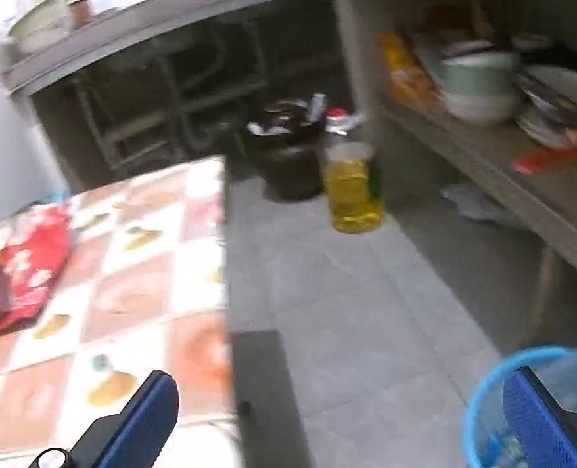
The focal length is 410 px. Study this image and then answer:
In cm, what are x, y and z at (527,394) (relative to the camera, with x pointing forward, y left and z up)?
(8.4, -6.0, -4.0)

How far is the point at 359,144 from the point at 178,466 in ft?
3.074

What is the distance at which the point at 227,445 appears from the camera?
196 mm

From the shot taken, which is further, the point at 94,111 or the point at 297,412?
the point at 94,111

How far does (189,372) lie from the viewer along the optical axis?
24.5 centimetres

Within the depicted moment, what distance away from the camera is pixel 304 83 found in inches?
55.55

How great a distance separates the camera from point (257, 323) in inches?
36.53

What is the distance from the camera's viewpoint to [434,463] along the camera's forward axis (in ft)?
1.793

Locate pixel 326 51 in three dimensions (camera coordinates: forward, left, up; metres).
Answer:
(1.368, -0.123, 0.669)

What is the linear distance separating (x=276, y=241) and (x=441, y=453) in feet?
2.514

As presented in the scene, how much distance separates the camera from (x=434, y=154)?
1064mm

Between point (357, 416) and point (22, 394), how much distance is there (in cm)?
56.4

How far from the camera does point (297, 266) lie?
41.83 inches

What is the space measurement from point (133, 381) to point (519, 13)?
1153 mm

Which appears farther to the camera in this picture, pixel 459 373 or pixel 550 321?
pixel 459 373

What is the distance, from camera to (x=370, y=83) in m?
0.937

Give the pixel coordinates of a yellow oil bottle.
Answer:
(352, 188)

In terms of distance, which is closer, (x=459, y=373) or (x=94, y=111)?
(x=459, y=373)
